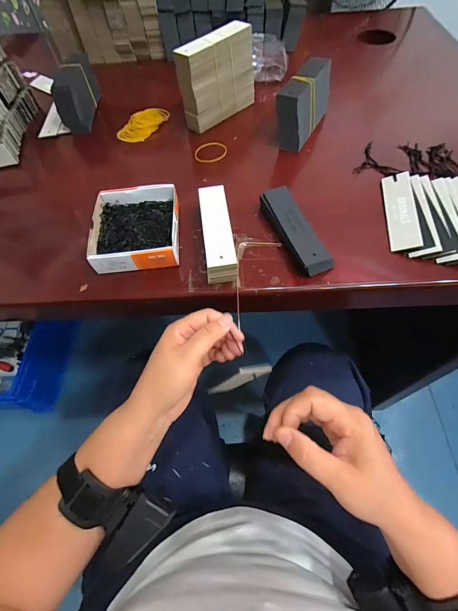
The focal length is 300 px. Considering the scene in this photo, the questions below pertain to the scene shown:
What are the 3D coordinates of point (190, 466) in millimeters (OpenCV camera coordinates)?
(-57, 239, 451)

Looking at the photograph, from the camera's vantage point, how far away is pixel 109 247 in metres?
0.36

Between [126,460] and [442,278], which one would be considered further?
[442,278]

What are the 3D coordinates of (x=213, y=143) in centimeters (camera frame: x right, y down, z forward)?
(-2.4, -25.1, 47.0)

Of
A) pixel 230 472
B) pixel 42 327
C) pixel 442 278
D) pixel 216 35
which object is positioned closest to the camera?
pixel 442 278

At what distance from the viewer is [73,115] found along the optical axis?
0.48 m

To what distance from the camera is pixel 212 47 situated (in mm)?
426

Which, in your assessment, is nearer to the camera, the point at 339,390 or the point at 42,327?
the point at 339,390

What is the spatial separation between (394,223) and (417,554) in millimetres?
323

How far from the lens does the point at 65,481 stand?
25.6 cm

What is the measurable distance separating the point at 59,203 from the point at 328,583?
2.327ft

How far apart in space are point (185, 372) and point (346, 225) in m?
0.29

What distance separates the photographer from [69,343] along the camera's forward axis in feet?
3.54

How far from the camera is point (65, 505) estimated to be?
247 mm

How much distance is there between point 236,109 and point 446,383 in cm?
99.3

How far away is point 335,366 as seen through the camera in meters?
0.52

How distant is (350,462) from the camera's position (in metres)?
0.23

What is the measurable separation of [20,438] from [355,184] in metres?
1.27

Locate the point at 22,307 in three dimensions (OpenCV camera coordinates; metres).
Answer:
(-0.761, 0.007, 1.120)

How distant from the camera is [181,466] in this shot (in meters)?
0.45

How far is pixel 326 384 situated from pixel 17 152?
0.62 meters

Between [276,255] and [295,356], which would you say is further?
[295,356]

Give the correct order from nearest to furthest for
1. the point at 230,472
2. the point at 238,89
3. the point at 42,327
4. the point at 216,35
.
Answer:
1. the point at 216,35
2. the point at 238,89
3. the point at 230,472
4. the point at 42,327
